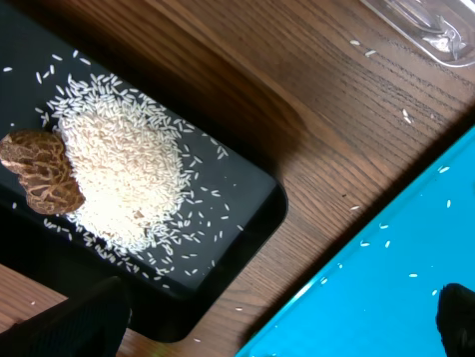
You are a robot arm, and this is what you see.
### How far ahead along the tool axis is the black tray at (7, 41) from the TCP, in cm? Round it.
16

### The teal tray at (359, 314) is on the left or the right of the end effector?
right

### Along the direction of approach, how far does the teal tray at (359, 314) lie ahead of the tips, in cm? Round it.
14

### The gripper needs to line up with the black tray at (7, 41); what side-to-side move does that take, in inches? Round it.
7 to the left

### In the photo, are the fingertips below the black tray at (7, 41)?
yes

